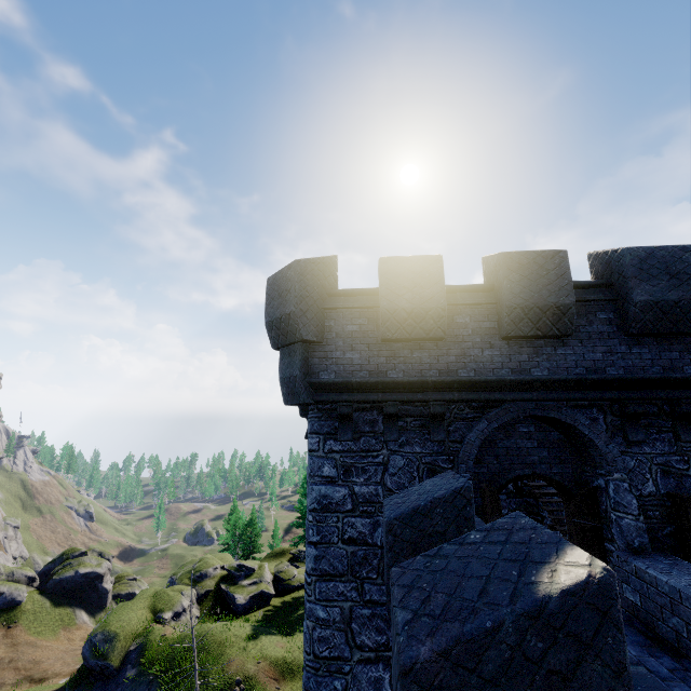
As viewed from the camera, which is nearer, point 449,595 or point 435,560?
point 449,595

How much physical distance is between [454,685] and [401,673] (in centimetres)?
29

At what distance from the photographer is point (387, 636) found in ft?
22.4

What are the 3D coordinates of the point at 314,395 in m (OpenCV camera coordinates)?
(-0.68, 1.10, 7.59)

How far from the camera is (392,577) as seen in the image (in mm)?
3061

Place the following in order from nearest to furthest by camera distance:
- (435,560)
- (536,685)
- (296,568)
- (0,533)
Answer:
(536,685) → (435,560) → (296,568) → (0,533)

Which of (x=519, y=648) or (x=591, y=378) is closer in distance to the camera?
(x=519, y=648)

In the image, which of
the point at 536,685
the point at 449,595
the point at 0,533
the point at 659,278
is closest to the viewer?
the point at 536,685

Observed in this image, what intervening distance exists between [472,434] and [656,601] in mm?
3800

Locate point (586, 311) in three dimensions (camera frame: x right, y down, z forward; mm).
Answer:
(5178, -730, 7414)

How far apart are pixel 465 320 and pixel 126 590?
49.7 m

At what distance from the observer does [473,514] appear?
15.7ft

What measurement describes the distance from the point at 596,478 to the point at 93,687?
101 feet

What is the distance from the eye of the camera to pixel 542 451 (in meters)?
8.26

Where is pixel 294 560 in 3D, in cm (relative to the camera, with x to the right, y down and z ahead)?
(-565, 2373, 3806)

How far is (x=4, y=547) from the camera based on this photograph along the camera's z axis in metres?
64.3

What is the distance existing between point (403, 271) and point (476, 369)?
2612 millimetres

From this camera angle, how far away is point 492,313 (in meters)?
7.57

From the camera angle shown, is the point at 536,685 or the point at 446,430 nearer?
the point at 536,685

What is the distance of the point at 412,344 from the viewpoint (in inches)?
298

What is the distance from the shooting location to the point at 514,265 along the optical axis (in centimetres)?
723

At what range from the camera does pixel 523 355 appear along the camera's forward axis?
7.32 m

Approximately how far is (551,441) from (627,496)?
174cm
